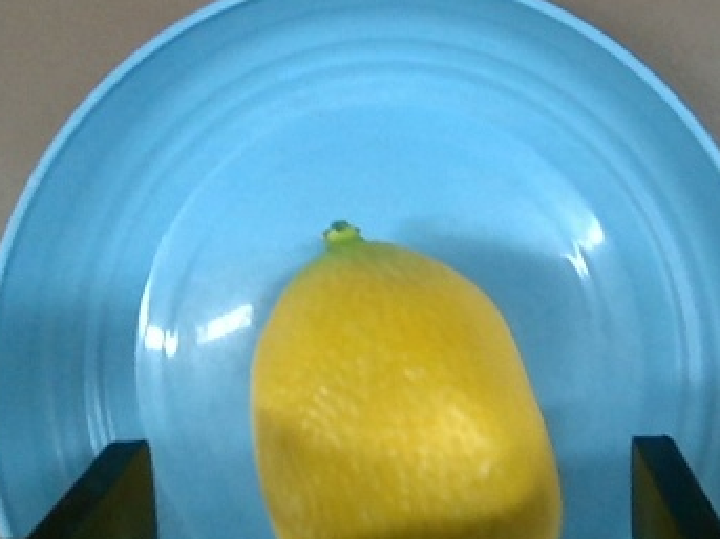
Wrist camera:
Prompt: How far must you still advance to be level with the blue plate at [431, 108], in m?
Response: 0.059 m

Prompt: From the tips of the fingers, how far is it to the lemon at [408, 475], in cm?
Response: 1.4 cm

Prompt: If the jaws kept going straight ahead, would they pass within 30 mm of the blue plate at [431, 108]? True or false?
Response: False

